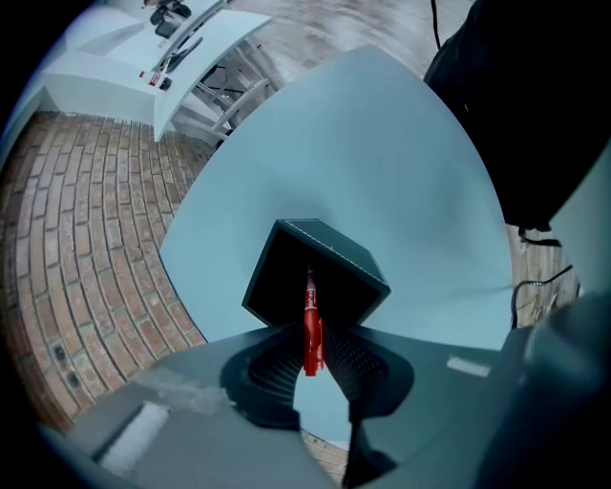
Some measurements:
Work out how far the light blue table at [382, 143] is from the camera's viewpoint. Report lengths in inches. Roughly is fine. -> approx. 5 inches
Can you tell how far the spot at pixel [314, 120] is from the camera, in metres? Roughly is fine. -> approx. 0.15 metres
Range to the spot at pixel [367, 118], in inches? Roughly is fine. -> approx. 5 inches
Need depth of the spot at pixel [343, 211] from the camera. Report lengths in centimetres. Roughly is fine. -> approx. 16 centimetres
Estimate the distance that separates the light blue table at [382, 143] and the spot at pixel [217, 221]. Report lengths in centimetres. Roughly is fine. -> approx. 27 centimetres
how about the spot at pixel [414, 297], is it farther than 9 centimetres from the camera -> yes
